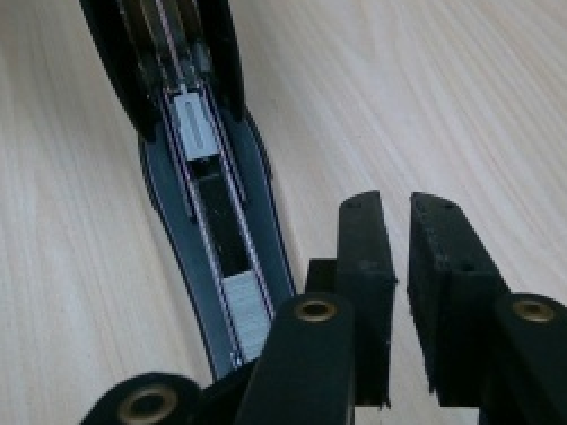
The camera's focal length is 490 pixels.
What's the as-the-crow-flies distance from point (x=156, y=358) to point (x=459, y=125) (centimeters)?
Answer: around 17.9 centimeters
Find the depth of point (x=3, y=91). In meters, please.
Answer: around 0.250 meters
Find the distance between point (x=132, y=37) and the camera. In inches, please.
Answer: around 7.4 inches
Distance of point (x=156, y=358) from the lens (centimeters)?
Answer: around 20.6 centimeters
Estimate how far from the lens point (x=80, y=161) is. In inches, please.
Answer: around 9.3 inches
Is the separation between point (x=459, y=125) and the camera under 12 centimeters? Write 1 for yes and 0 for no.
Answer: 0
